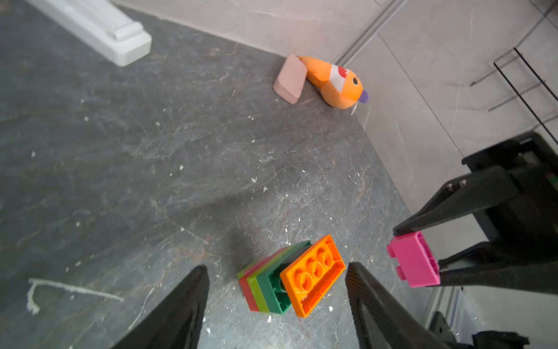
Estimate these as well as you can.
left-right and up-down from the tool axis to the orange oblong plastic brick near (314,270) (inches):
1.2 right; 2.5 down
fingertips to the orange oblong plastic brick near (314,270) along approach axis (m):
0.050
